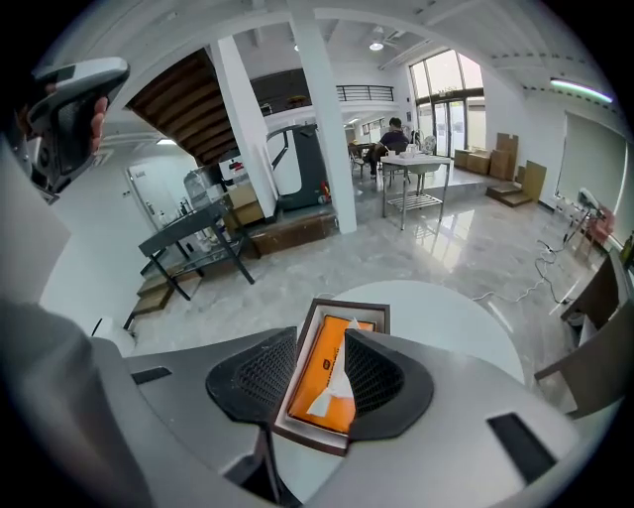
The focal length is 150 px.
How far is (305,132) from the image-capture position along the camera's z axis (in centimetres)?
143.5

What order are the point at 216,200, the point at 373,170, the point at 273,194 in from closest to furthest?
the point at 216,200 < the point at 273,194 < the point at 373,170

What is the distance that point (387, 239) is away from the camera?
1.530m

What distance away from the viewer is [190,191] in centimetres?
192.3

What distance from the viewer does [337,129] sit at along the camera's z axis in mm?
1131

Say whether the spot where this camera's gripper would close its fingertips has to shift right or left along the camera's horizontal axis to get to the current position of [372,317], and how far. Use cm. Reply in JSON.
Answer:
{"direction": "right", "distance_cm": 9.3}

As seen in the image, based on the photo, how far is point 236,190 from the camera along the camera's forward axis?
1562mm

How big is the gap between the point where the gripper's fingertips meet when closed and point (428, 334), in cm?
26.9

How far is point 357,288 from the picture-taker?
35.4cm

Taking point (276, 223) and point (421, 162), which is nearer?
point (421, 162)

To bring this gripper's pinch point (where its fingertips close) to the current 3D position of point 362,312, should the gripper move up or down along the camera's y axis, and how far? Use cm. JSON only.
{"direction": "down", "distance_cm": 3.2}

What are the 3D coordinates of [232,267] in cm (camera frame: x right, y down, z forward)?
(-110.5, 13.6, 179.2)

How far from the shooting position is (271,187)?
2.088 m

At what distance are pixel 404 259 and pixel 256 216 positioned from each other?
172.0 cm

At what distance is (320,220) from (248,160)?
1.043 metres

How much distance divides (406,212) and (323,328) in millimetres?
2194

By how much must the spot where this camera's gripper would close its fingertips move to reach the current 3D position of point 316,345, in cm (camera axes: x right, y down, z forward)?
(0.6, 8.3, 10.3)

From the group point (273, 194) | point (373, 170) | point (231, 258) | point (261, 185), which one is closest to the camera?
point (231, 258)

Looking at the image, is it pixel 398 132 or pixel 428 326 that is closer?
pixel 428 326

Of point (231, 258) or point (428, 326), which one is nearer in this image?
point (428, 326)

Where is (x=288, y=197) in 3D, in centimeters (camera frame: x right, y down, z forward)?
(-37.8, -78.1, 188.7)

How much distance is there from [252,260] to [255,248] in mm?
186

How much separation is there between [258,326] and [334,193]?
147.5cm

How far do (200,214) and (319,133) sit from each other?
134.2 cm

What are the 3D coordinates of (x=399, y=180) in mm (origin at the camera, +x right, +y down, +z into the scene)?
(1389, -1295, 2175)

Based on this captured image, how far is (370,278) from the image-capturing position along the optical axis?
3.951 feet

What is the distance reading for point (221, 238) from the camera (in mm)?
1129
